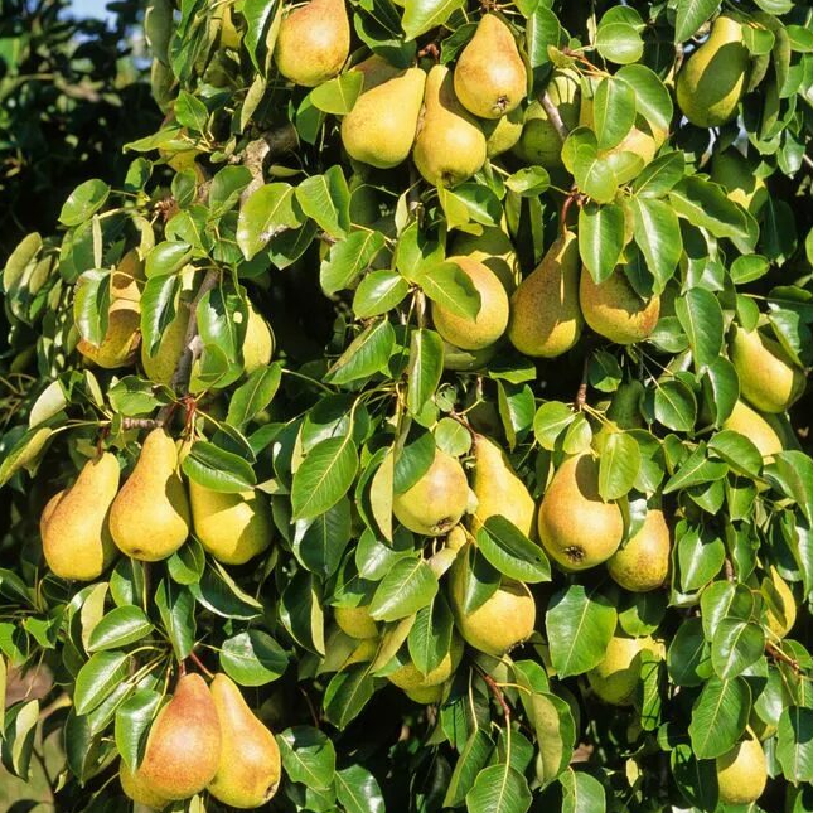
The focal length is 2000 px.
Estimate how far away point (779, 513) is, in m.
1.502
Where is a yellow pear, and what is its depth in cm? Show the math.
Position in the image: (242, 751)
Endpoints: (228, 676), (253, 807)
Size in the image = √((253 − 228)² + (807 − 676)²) = 133 px
Actual size ≈ 9.4 cm
Distance from the camera = focal length × actual size / size in the image = 2000 × 9.4 / 133 = 141.4 cm
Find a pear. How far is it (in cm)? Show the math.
Position in the image: (81, 522)
Endpoints: (66, 577), (105, 450)
Size in the image = √((105 − 66)² + (577 − 450)²) = 133 px
Actual size ≈ 9.6 cm
Distance from the camera = focal length × actual size / size in the image = 2000 × 9.6 / 133 = 144.4 cm
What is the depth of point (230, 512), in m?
1.426
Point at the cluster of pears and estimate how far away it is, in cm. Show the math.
Position in the image: (148, 513)
Endpoints: (40, 519), (269, 508)
Size in the image = √((269 − 40)² + (519 − 508)²) = 229 px
Actual size ≈ 16.4 cm
Distance from the camera = focal length × actual size / size in the image = 2000 × 16.4 / 229 = 143.2 cm
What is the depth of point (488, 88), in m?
1.408
